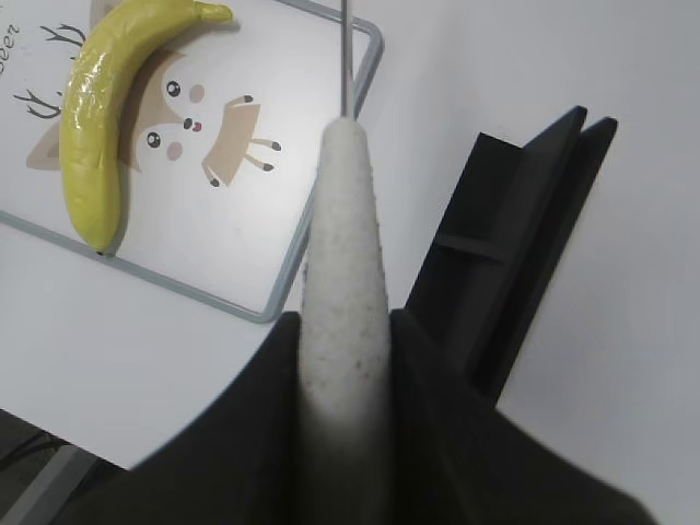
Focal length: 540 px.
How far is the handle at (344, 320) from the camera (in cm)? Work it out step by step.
Actual size ≈ 1.7 cm
Opposite edges: (301, 321), (389, 320)
Apparent size = √((389 - 301)² + (321 - 320)²) = 88 px
Depth = focal length × actual size / apparent size = 540 × 1.7 / 88 = 10.4 cm
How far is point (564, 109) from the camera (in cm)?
36.3
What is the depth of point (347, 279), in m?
0.104
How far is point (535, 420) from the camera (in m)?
0.366
